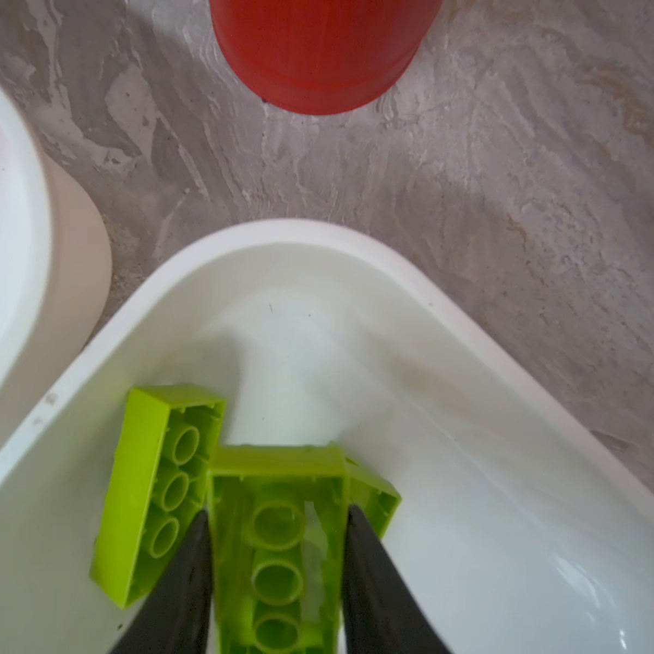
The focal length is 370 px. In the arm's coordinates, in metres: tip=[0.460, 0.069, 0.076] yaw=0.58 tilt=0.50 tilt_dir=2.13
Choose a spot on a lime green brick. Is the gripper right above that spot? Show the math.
Lime green brick: pixel (276, 582)
Spot straight below the gripper: (279, 531)
Error right in the picture ≈ -0.001 m
Error up in the picture ≈ -0.003 m
Picture right, in the arm's axes = (cos(yaw), sin(yaw)) = (cos(0.58), sin(0.58)) = (0.836, 0.548)
Picture up, in the arm's axes = (-sin(yaw), cos(yaw)) = (-0.548, 0.836)
Move = error right × picture right + error up × picture up = -0.001 × (0.836, 0.548) + (-0.003) × (-0.548, 0.836) = (0.001, -0.003) m
Target = tip + move = (0.460, 0.069) + (0.001, -0.003) = (0.461, 0.066) m
Length of the move = √(0.001² + (-0.003)²) = 0.003 m
Lined up (within 0.02 m)? 0.003 < 0.02, so yes
